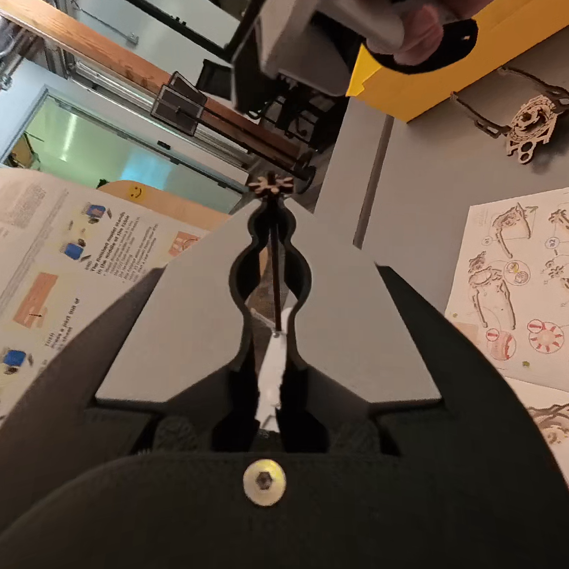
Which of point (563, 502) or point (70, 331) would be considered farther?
point (70, 331)

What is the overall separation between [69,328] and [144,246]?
0.385ft

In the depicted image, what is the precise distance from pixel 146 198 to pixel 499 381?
446 millimetres

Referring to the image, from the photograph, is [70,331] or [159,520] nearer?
[159,520]

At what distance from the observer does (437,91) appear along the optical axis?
0.435 metres

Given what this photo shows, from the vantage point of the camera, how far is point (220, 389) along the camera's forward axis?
0.073 m

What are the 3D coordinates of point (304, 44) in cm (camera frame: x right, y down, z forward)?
(1.0, -12.5, 16.9)

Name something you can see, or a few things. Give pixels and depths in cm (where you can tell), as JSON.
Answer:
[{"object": "partly built wooden assembly", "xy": [530, 123], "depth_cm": 30.5}, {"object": "small wooden gear", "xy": [268, 186], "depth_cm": 12.9}, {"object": "yellow bin", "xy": [498, 25], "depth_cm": 33.3}, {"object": "open instruction booklet", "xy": [562, 290], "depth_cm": 26.4}, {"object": "thin dark wooden stick", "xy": [275, 267]}]

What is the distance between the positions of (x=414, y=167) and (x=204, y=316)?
17.74 inches

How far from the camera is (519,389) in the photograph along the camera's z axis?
267 mm

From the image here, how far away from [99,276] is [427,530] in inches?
16.92

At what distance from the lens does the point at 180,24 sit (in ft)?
5.236

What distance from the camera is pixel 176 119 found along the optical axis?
2339 millimetres

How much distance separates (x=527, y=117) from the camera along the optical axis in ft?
1.015

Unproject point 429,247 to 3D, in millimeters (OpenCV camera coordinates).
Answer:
(154, -44, 388)

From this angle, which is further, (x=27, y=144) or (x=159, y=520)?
(x=27, y=144)

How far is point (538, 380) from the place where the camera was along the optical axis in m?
0.261

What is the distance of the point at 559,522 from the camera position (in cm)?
5.6
